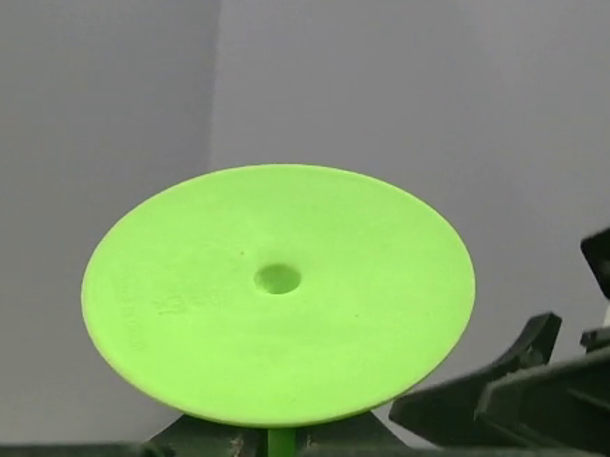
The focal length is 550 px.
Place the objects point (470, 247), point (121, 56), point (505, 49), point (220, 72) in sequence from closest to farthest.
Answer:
point (505, 49), point (470, 247), point (121, 56), point (220, 72)

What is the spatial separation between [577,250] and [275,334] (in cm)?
55.2

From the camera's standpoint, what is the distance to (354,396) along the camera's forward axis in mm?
88

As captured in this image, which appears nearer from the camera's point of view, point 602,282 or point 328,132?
point 602,282

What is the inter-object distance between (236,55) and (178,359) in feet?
2.480

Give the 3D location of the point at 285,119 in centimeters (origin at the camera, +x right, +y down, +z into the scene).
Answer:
(-2.6, -14.6, 76.4)

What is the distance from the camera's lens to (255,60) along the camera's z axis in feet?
2.558

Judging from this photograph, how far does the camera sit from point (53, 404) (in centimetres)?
71.5

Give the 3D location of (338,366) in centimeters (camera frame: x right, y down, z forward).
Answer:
(0.6, 2.4, 9.3)

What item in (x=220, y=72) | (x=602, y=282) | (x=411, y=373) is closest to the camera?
(x=411, y=373)

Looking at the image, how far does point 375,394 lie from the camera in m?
0.088

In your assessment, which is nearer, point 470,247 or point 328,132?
point 470,247

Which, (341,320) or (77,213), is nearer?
(341,320)

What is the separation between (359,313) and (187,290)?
3.4cm

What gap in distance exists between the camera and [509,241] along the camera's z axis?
1.997ft

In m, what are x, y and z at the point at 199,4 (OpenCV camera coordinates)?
(-0.140, -0.297, 0.764)

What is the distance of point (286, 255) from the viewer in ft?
0.376

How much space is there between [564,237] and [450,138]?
0.545 feet

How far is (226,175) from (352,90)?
59.2 cm

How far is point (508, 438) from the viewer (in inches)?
7.43

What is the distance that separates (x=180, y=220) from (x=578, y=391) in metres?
0.162

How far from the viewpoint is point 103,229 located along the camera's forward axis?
0.717 m

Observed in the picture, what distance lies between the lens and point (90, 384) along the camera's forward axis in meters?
0.758
